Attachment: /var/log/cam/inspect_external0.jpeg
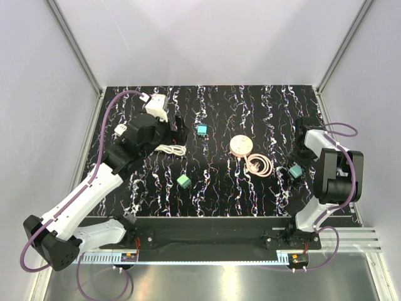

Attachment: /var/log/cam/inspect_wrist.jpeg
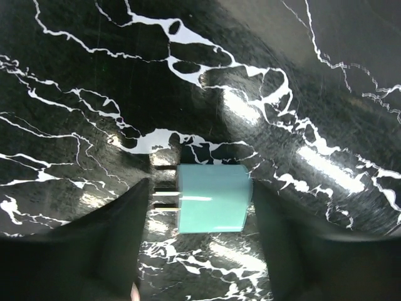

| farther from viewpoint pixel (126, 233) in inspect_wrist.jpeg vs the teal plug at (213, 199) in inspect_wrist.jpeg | the teal plug at (213, 199) in inspect_wrist.jpeg |
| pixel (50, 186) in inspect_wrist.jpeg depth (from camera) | 15.3 centimeters |
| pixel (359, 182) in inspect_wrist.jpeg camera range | 19.3 centimeters |
